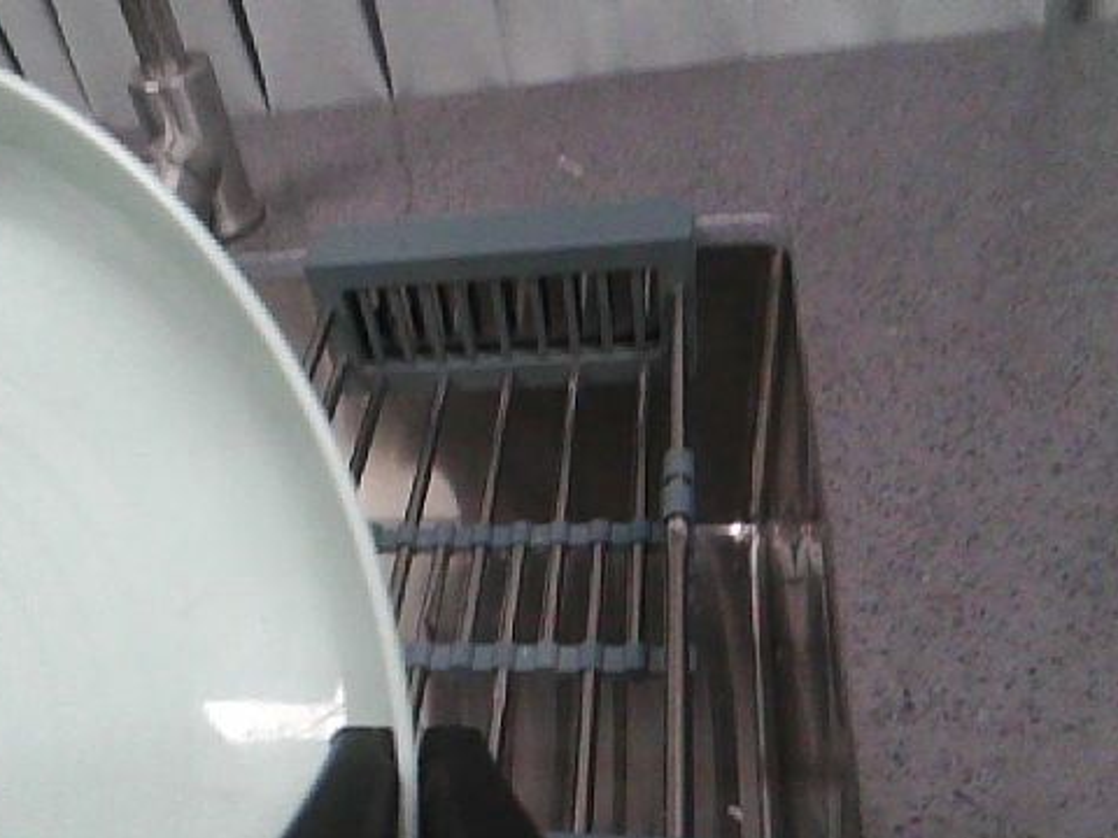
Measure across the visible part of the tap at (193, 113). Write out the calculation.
Physical size ≈ 4.1 cm
Edges: (148, 130), (222, 104)
Size in pixels = √((222 − 148)² + (130 − 104)²) = 78 px
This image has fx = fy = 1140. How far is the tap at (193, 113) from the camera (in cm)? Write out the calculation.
Distance = focal length × physical size / size in pixels = 1140 × 4.1 / 78 = 59.9 cm
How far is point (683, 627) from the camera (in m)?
0.393
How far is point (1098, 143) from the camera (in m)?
0.516
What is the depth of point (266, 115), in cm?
72.9
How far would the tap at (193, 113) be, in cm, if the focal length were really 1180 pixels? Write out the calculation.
Distance = focal length × physical size / size in pixels = 1180 × 4.1 / 78 = 62.0 cm
